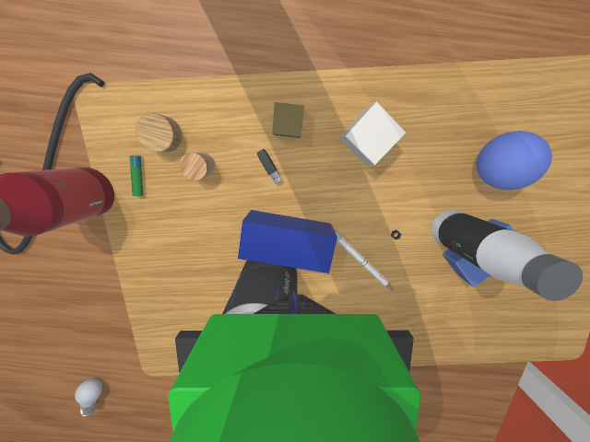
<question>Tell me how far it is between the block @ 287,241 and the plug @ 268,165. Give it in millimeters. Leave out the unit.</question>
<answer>84</answer>
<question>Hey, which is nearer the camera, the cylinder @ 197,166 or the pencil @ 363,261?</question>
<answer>cylinder</answer>
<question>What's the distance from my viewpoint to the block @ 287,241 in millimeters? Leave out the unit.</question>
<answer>253</answer>
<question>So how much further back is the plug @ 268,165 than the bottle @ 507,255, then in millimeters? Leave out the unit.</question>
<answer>72</answer>
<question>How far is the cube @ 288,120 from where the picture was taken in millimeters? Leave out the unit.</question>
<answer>244</answer>
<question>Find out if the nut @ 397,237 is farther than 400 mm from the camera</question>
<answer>No.</answer>
